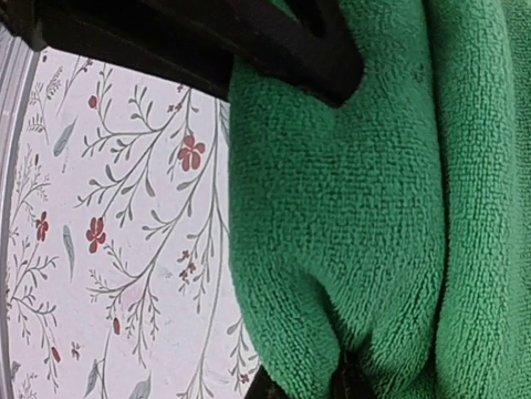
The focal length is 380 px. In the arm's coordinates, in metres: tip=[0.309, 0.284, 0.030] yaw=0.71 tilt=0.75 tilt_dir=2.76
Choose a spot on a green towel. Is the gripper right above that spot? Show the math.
Green towel: at (451, 226)
Where the gripper would land: (309, 364)
Offset right in the image ~ 0.038 m
Offset up in the image ~ 0.036 m
Image right, in the arm's axes = (cos(yaw), sin(yaw)) = (cos(0.71), sin(0.71)) = (0.758, 0.652)
Image up, in the arm's axes = (-sin(yaw), cos(yaw)) = (-0.652, 0.758)
Move = offset right * image right + offset up * image up = 0.038 * (0.758, 0.652) + 0.036 * (-0.652, 0.758) = (0.005, 0.052) m
New position = tip + move = (0.309, 0.284) + (0.005, 0.052) = (0.314, 0.336) m
Length of the move = sqrt(0.005**2 + 0.052**2) = 0.052 m
Lined up (within 0.02 m)? 0.052 >= 0.02, so no
